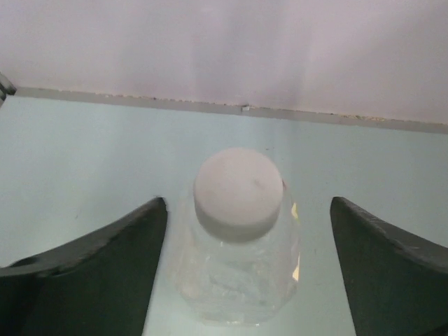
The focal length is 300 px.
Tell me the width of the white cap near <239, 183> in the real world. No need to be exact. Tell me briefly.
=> About 0.04 meters, judging by the image.
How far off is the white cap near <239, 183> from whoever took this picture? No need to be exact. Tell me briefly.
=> About 0.13 meters.
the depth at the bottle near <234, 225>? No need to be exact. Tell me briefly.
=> 0.12 meters or so.
